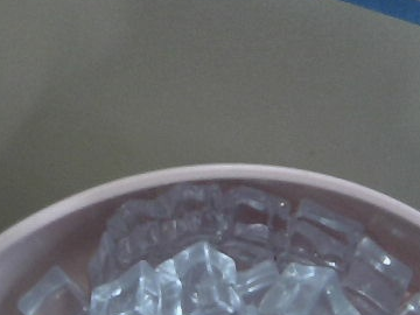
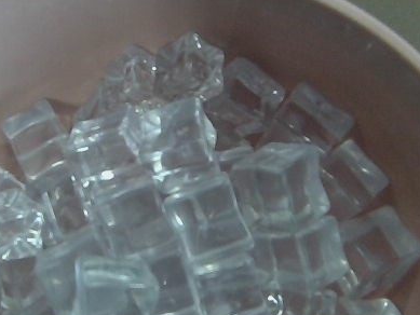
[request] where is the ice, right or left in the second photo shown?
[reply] Right
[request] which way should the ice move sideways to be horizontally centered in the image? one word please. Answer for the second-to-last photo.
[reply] Left
